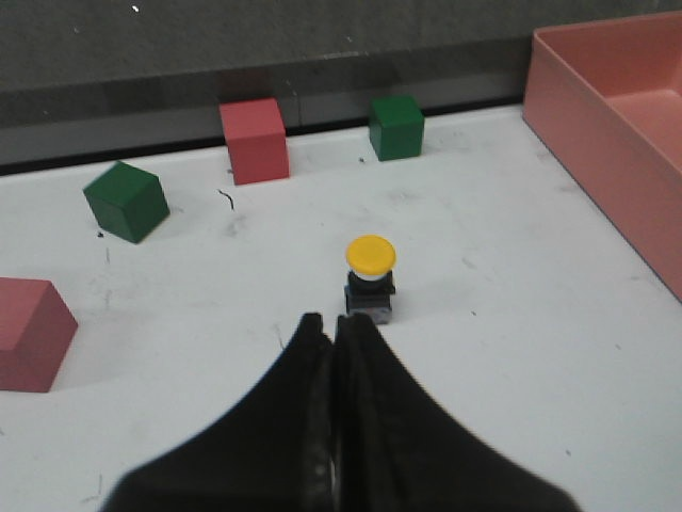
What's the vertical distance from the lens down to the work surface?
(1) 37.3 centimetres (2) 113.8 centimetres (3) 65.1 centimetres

1

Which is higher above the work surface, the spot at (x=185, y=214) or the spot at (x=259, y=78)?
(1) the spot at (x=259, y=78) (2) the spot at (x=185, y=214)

1

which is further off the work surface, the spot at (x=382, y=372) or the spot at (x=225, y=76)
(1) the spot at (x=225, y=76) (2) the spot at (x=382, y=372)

2

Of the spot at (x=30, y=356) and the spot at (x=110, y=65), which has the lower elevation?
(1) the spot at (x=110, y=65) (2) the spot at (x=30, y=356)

2

